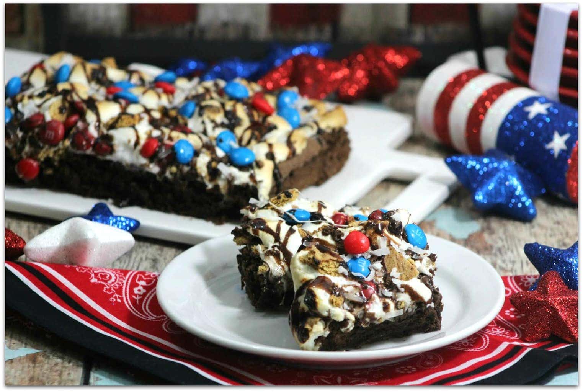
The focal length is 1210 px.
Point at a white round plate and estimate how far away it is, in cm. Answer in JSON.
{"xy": [271, 336], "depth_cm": 63.4}
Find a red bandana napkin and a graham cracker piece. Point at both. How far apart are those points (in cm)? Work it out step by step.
Red bandana napkin: at (185, 355), depth ≈ 62.9 cm
Graham cracker piece: at (400, 265), depth ≈ 61.9 cm
Gap in the image plane ≈ 12.1 cm
Depth gap = 62.9 − 61.9 = 1.0 cm
Distance = √(gap in the image plane² + depth gap²) = √(12.1² + 1.0²) = 12.1 cm
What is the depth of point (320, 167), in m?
0.85
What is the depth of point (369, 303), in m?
0.60
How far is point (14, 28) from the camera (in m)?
1.19
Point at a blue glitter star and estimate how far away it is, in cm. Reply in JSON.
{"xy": [498, 183], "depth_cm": 80.9}
